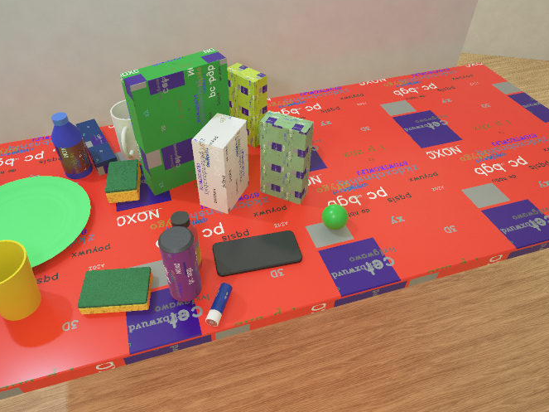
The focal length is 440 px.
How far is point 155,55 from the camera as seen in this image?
1.10m

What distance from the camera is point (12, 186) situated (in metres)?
0.89

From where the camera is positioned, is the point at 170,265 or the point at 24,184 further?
the point at 24,184

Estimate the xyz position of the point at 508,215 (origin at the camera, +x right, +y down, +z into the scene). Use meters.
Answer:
(0.456, 0.017, 0.881)

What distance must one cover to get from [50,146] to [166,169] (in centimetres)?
35.0

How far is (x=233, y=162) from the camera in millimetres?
814

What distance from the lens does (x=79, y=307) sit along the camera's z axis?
68.3 centimetres

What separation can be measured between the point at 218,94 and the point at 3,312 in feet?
1.71

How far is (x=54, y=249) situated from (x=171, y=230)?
0.908ft

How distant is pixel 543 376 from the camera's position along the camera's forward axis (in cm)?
138.9

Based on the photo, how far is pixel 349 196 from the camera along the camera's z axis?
91.1 cm

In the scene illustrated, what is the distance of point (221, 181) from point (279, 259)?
0.586ft

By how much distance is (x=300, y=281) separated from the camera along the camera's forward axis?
2.486 feet

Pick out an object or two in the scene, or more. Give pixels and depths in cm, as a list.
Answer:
- can (180,263): 64.7 cm
- box (221,162): 77.5 cm

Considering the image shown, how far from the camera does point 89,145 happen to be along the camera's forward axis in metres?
0.96

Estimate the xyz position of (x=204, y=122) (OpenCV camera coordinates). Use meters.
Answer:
(-0.138, -0.166, 0.857)

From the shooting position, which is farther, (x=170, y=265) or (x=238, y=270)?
(x=238, y=270)
